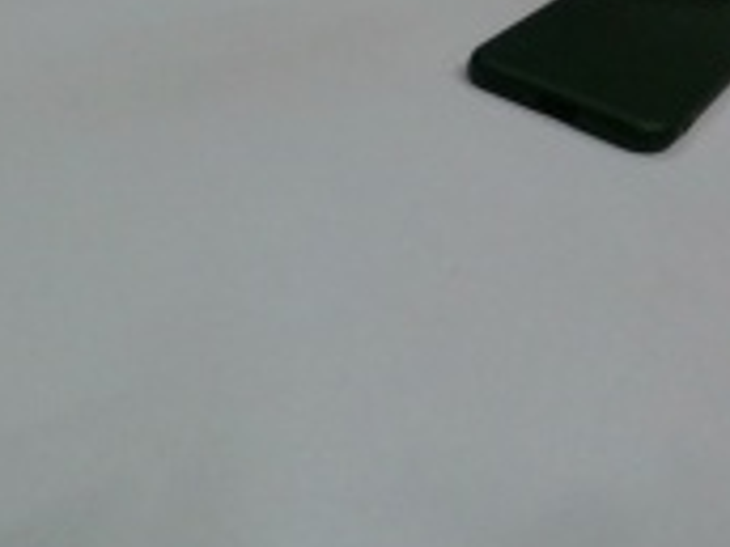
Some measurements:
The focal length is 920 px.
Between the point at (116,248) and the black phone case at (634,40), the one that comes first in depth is the point at (116,248).
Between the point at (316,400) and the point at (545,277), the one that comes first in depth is the point at (316,400).
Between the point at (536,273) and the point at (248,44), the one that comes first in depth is the point at (536,273).
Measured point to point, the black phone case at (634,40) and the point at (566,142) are 7.1 centimetres apart.
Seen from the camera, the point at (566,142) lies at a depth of 31.1 centimetres.
